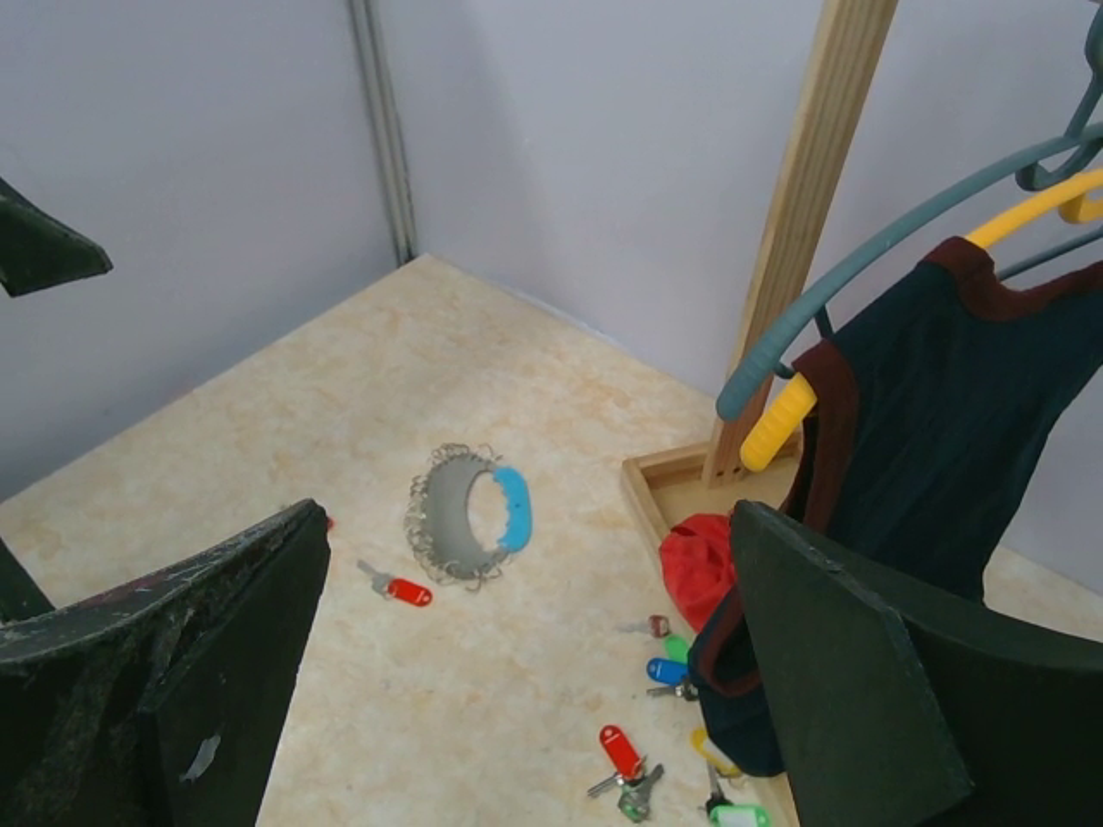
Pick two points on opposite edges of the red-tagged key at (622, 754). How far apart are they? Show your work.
Actual size ≈ 4.8 cm
Edge pixels: (603, 728), (637, 775)
Size in the image = √((637 − 603)² + (775 − 728)²) = 58 px
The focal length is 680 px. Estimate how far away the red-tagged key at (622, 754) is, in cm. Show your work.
Depth = focal length × actual size / size in the image = 680 × 4.8 / 58 = 56.3 cm
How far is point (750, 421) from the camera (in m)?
0.720
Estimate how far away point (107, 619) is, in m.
0.081
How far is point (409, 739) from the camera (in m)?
0.598
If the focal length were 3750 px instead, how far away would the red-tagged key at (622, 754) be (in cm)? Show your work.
Depth = focal length × actual size / size in the image = 3750 × 4.8 / 58 = 310.3 cm
